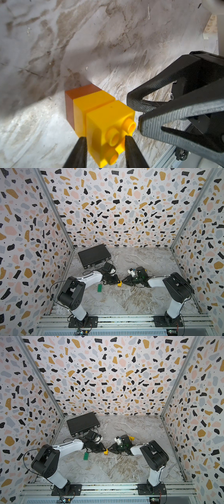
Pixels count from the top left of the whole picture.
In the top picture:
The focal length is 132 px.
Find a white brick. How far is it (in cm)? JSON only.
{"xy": [210, 26], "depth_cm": 29.9}
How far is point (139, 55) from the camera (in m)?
0.184
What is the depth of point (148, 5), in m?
0.173
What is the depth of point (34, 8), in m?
0.098
